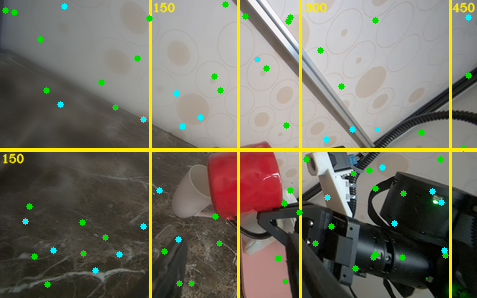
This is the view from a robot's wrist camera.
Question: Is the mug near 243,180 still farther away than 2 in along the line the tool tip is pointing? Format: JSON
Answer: {"estimate": true}

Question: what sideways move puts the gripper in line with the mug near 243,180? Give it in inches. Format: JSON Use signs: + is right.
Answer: {"right_in": 0.4}

